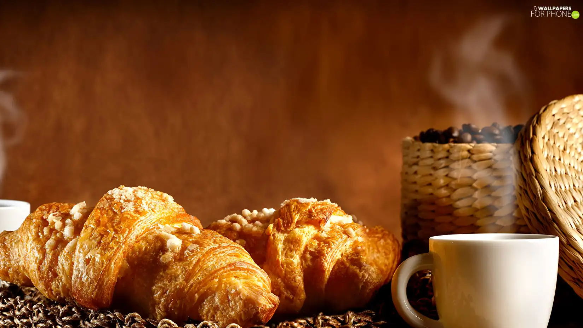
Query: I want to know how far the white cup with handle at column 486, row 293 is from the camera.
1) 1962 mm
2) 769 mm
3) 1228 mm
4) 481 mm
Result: 4
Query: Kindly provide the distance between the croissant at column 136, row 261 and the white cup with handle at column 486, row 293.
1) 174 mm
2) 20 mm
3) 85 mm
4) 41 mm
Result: 1
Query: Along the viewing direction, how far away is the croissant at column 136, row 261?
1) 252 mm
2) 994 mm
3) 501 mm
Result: 3
